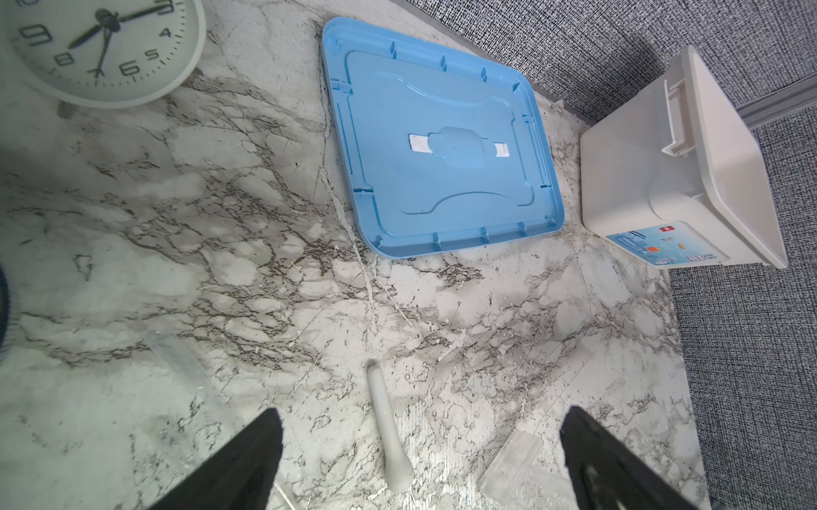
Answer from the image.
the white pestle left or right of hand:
left
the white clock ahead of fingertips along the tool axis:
0.148 metres
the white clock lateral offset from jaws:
0.187 metres left
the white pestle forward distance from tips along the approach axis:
0.083 metres
